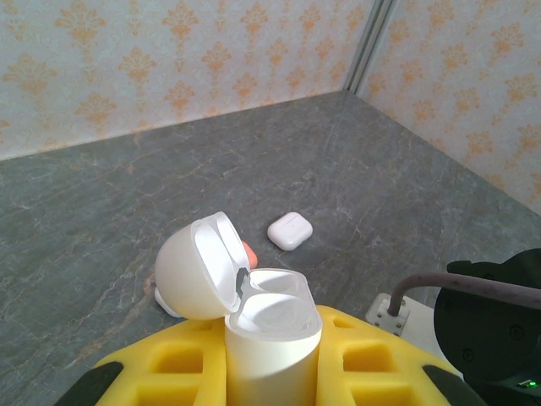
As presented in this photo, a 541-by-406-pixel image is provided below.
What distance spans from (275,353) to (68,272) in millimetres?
362

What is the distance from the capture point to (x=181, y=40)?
0.527 meters

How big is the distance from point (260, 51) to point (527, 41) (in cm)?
47.9

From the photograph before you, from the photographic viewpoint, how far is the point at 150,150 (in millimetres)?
524

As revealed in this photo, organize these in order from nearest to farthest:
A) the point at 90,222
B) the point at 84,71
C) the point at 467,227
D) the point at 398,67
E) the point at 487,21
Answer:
the point at 90,222, the point at 84,71, the point at 467,227, the point at 487,21, the point at 398,67

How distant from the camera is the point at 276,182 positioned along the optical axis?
528mm

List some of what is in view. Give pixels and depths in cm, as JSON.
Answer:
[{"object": "open charging case", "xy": [272, 338], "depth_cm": 6.4}]

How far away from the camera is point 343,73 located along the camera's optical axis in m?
0.845

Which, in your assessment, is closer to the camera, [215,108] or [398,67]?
[215,108]

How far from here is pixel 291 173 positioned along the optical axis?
55.2 cm

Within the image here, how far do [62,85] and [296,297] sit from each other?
51.9cm

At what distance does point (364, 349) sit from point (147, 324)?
0.310 meters

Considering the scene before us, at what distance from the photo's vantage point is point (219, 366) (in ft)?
0.202

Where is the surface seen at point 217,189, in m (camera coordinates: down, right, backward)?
(-0.022, -0.072, -0.489)

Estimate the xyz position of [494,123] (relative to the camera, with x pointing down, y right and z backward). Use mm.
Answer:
(-163, 461, -667)

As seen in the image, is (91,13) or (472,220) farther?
(472,220)

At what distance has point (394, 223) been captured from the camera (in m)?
0.512

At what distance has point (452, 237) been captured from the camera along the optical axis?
516 millimetres
